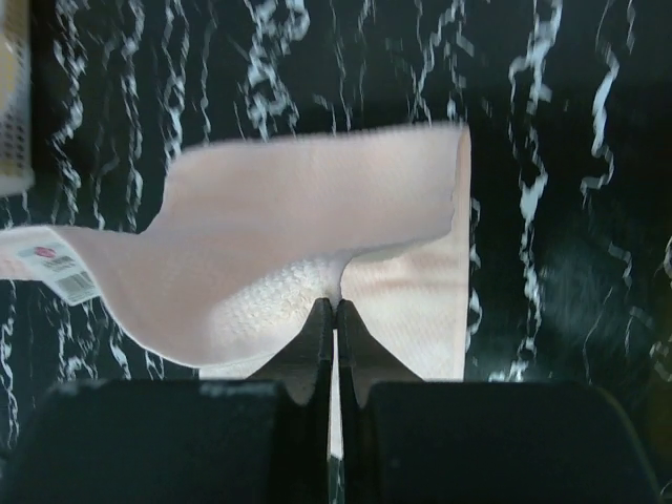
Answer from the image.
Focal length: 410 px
Let me check the distance from the spot at pixel 382,40 to the spot at pixel 408,423.
(1) 0.660 m (2) 0.468 m (3) 0.331 m
=> 3
Going by depth from the camera, is the spot at pixel 226,182 the nearer one relative to the spot at pixel 13,201?
(1) No (2) Yes
=> 2
depth from camera for the spot at pixel 382,40
(1) 0.311 m (2) 0.155 m
=> 1
Distance from the spot at pixel 226,182 to the spot at pixel 134,95?
(1) 0.263 m (2) 0.430 m (3) 0.161 m (4) 0.098 m
=> 3
What is the depth value of the spot at pixel 128,106?
(1) 0.235 m (2) 0.423 m
=> 2
Tell me the distance from the viewpoint to the spot at pixel 408,423.
(1) 0.059 m (2) 0.032 m
=> 2
From the camera's viewpoint, is the spot at pixel 134,95 closer in than the spot at pixel 603,116?
(1) No (2) Yes
=> 1
how far the spot at pixel 128,106 from the spot at pixel 13,201
(1) 0.138 m (2) 0.646 m (3) 0.231 m (4) 0.386 m
=> 3
